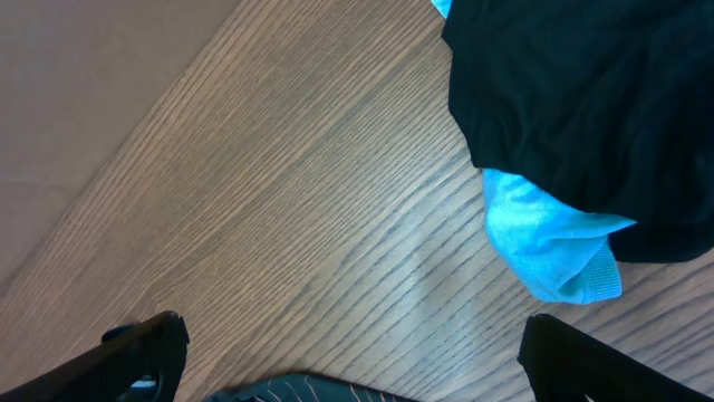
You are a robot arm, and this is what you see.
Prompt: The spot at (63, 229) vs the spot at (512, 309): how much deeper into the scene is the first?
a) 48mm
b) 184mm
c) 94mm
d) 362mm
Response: b)

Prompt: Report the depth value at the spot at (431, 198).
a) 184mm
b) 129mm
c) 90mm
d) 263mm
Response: d)

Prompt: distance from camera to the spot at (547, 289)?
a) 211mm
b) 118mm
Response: a)

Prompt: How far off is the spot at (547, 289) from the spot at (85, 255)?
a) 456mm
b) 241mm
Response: a)

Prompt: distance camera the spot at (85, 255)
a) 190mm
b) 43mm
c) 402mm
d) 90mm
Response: c)

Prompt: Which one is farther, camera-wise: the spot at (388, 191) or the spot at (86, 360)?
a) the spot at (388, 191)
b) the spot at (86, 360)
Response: a)

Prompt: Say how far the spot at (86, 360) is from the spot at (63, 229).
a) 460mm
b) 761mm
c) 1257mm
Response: a)

